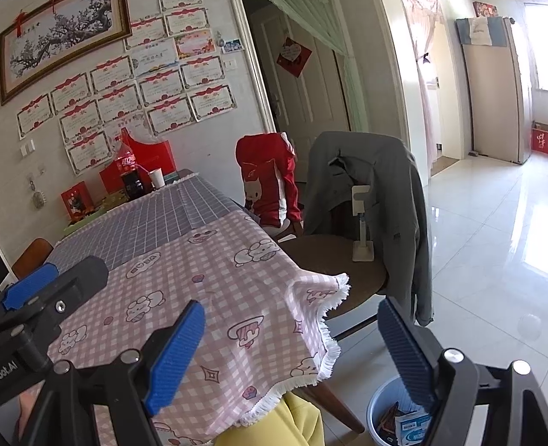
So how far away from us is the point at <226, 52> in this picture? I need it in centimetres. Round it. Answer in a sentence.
Measured from the camera, the point at <226, 52> is 143 cm away.

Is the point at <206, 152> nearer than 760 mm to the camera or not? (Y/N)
N.

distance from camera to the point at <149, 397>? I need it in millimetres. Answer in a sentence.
The depth of the point at <149, 397> is 63 mm.

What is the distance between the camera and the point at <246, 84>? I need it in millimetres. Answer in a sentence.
The camera sees the point at <246, 84> at a depth of 1565 mm.

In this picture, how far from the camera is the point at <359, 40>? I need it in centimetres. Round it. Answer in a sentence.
The point at <359, 40> lies at roughly 171 cm from the camera.

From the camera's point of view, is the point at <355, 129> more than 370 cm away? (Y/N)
N.

